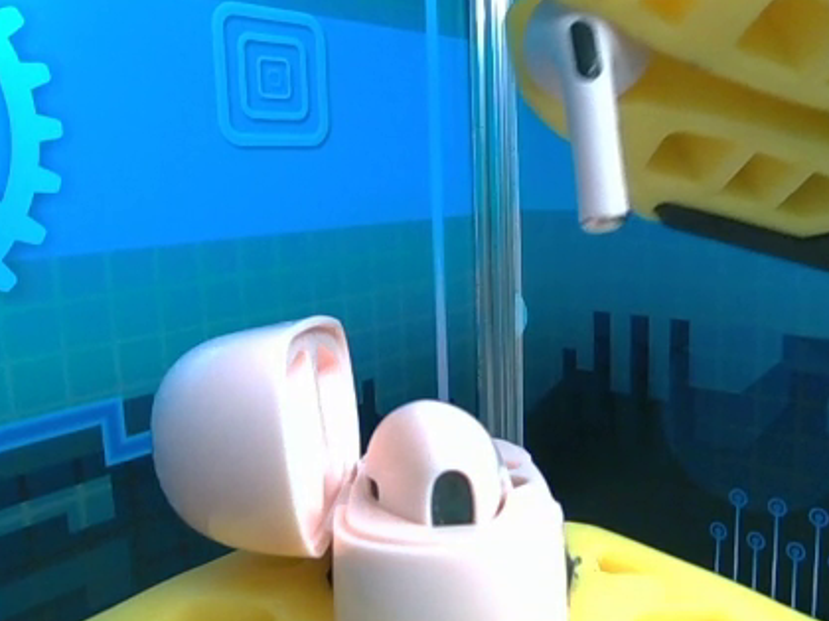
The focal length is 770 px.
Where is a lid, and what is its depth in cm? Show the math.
Location: (257, 426)
Edge pixels: (249, 330), (263, 552)
Size in pixels = sqrt((263 - 249)^2 + (552 - 330)^2) = 222 px
True size ≈ 2.1 cm
Depth = focal length * true size / size in pixels = 770 * 2.1 / 222 = 7.3 cm
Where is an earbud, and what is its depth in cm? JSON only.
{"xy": [583, 60], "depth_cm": 8.8}
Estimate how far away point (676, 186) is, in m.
0.113
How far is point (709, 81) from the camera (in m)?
0.101
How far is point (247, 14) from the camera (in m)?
0.626
